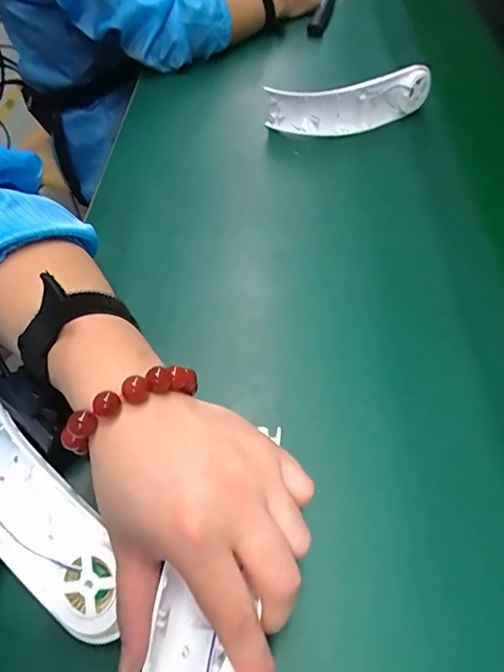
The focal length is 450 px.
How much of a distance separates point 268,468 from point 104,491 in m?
0.08

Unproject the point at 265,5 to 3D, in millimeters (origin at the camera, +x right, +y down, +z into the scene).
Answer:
(18, -457, 617)

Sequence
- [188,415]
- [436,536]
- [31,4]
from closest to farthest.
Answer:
1. [188,415]
2. [436,536]
3. [31,4]

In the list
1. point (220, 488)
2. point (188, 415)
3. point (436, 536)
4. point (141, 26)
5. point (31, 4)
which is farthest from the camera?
point (31, 4)

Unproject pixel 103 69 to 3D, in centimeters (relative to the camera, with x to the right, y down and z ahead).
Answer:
(-26.2, -47.0, 78.5)

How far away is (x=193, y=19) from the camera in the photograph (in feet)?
1.82

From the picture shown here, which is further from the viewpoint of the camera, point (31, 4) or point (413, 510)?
point (31, 4)

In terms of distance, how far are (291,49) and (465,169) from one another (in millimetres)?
337

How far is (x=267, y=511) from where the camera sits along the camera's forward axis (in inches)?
8.39

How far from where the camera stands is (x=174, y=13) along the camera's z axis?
0.53 metres

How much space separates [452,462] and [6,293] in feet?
1.49

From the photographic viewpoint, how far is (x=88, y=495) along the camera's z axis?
261 mm

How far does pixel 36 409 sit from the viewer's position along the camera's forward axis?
274 millimetres

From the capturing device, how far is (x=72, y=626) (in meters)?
0.23

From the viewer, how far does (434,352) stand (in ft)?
1.65

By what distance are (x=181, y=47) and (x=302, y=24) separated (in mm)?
198

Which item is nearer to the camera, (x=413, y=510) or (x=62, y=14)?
(x=413, y=510)

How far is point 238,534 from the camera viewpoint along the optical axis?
20.0 cm

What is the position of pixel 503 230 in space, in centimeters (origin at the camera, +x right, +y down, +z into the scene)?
(24.3, -10.2, 43.1)

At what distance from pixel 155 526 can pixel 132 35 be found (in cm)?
57.8

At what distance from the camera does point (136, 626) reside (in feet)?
0.69

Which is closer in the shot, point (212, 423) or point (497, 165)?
point (212, 423)

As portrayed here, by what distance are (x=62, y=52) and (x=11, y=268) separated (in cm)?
55.4
